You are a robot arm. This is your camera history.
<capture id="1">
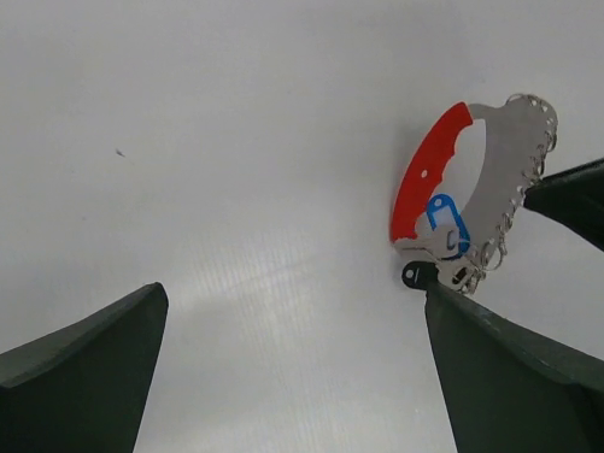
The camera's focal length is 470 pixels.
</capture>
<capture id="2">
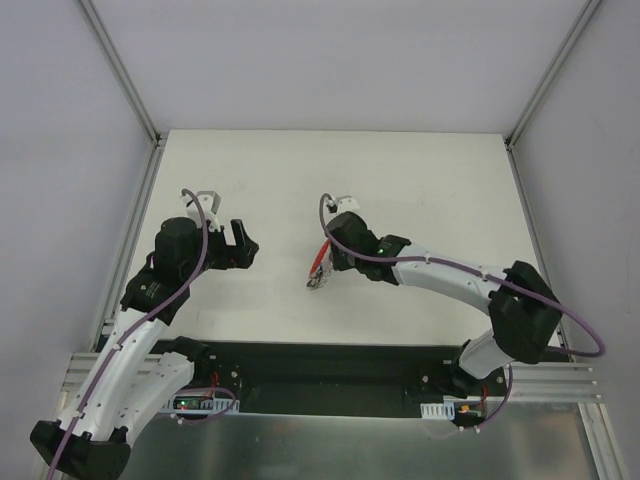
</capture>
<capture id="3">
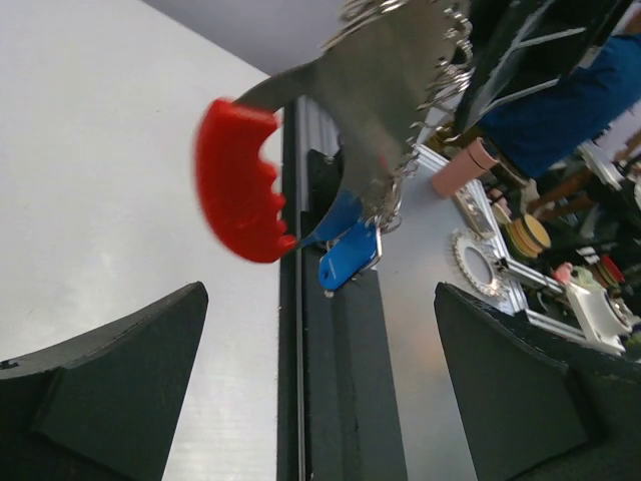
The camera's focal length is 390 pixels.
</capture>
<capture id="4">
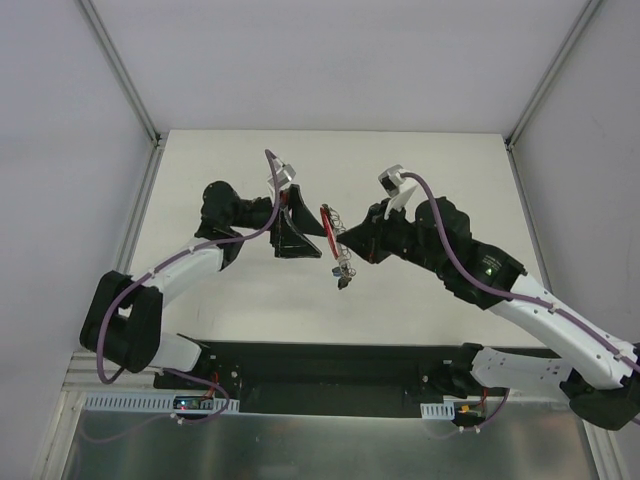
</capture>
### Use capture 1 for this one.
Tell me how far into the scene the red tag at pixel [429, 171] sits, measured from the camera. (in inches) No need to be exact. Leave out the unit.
14

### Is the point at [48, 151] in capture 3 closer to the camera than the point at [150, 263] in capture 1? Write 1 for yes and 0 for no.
0

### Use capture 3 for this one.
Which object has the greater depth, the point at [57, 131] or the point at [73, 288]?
point at [57, 131]

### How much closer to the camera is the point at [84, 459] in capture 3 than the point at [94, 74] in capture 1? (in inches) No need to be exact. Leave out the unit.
10

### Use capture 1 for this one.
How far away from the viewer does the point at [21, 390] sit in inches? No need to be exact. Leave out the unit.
3

